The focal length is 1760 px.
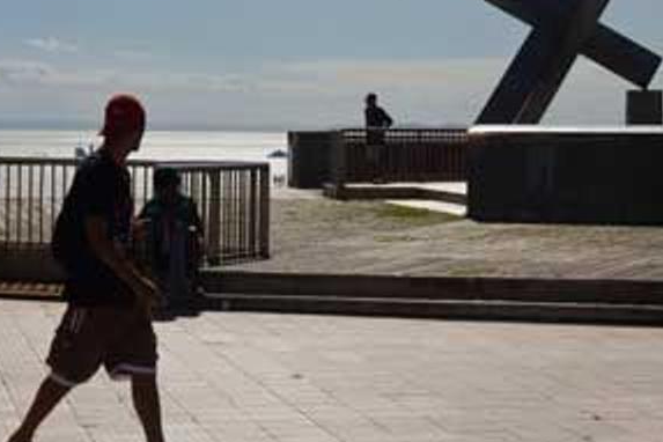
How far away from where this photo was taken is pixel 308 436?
883 cm

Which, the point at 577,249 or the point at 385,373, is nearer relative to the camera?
the point at 385,373

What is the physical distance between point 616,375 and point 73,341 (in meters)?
4.63

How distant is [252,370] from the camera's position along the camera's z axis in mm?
11158

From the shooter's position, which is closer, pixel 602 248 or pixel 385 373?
pixel 385 373

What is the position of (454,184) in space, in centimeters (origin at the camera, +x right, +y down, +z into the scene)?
(203, -60, 2909)

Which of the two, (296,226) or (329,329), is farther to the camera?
(296,226)

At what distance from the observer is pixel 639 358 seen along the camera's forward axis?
12180 millimetres

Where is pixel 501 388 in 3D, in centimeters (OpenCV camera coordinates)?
(102, 100, 1063)

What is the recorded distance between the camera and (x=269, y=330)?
13461 mm

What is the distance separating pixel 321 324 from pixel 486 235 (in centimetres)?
596

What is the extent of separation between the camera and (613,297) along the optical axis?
14692 mm

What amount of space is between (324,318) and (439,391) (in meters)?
4.01

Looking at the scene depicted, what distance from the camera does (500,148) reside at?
852 inches

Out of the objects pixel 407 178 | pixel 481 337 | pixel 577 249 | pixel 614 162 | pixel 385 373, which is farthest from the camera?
pixel 407 178

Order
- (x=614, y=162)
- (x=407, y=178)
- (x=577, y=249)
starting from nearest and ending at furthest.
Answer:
(x=577, y=249) < (x=614, y=162) < (x=407, y=178)

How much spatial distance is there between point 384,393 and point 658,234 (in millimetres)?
9884

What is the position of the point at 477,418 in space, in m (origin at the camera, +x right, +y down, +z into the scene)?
(0.78, 1.06, 9.49)

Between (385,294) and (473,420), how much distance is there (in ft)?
18.5

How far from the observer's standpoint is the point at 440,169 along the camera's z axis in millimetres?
31261

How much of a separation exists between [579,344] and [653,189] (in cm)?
827

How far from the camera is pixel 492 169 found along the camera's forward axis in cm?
2173

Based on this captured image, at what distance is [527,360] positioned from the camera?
11959 mm
